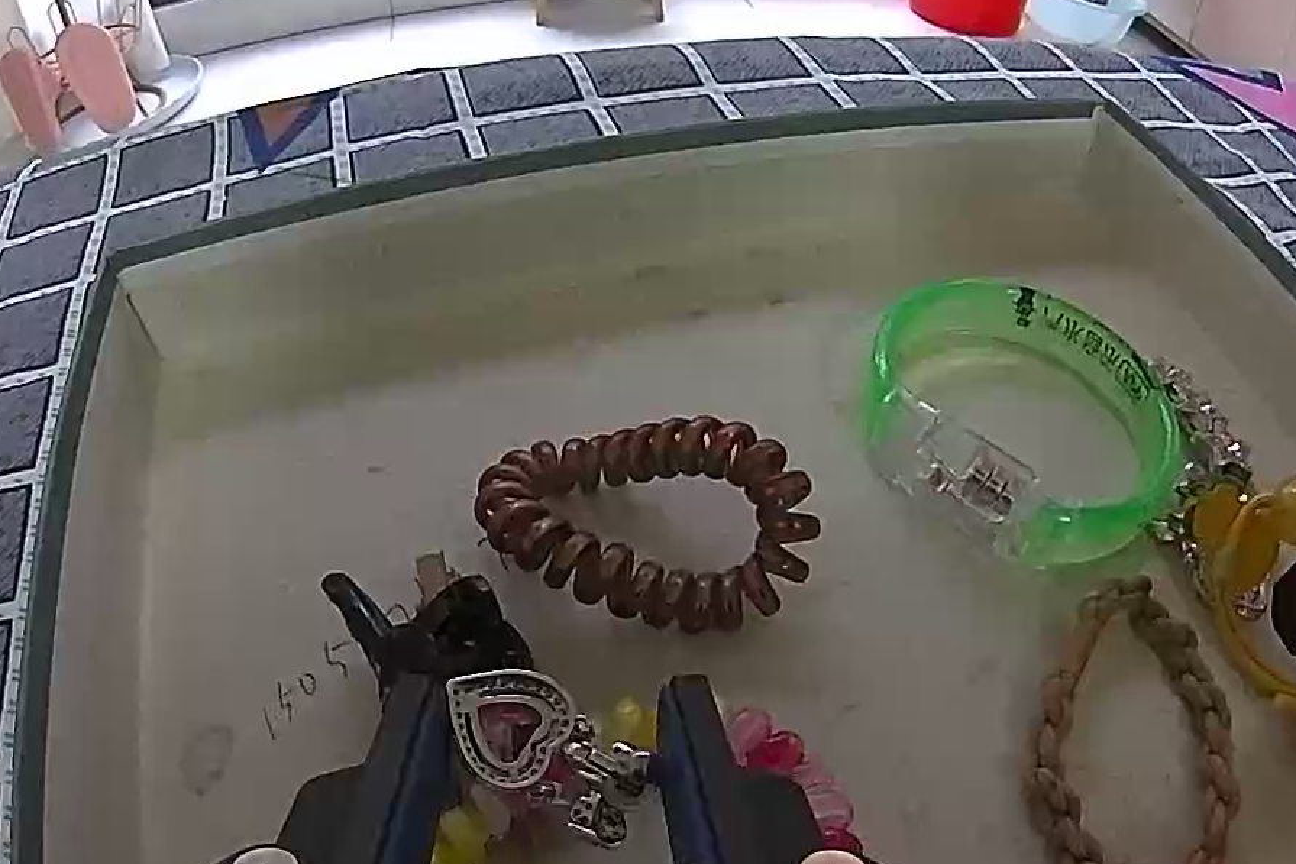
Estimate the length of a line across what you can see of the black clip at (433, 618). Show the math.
True size ≈ 2.4 cm
Endpoints: (354, 638), (499, 603)
Apparent size = √((499 − 354)² + (638 − 603)²) = 149 px
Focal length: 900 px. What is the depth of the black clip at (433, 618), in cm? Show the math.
Depth = focal length × true size ÷ apparent size = 900 × 2.4 ÷ 149 = 14.5 cm
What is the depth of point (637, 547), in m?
0.169
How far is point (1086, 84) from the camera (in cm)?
29.8
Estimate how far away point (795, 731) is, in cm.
14.3
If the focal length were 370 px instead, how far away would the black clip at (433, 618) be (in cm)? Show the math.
Depth = focal length × true size ÷ apparent size = 370 × 2.4 ÷ 149 = 6.0 cm
